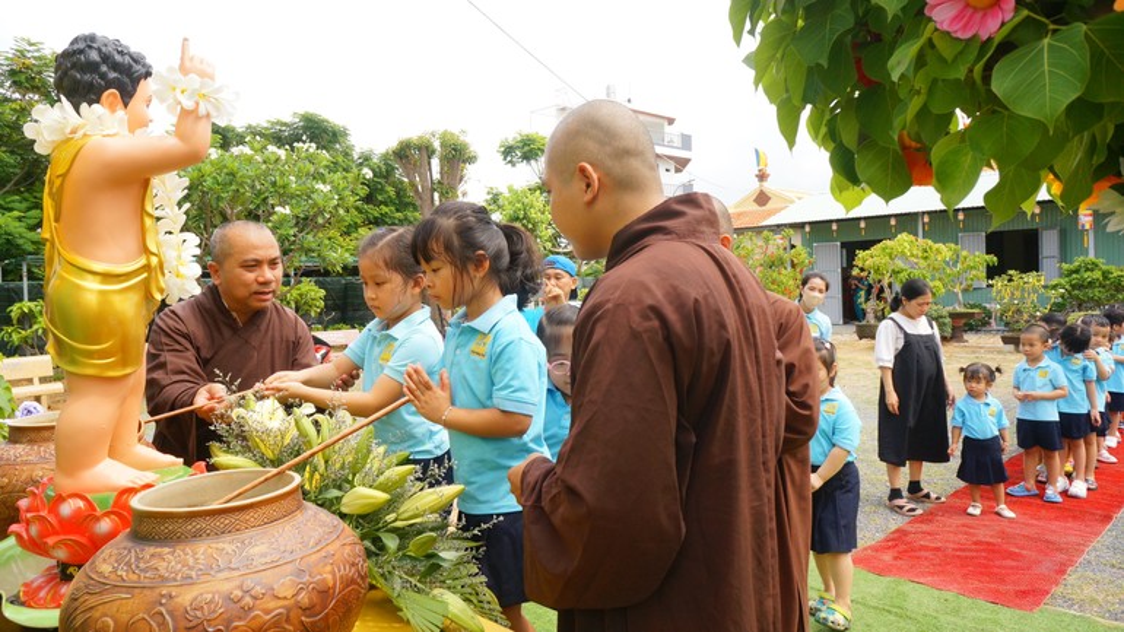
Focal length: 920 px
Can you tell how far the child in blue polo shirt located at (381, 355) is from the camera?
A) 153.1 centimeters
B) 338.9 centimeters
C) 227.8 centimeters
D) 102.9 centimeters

B)

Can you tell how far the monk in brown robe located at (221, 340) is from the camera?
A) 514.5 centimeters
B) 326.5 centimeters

B)

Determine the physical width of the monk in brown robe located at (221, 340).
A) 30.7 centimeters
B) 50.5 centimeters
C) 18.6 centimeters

B)

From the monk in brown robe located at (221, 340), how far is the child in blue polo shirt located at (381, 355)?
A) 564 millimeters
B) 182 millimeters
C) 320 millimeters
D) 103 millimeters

A)

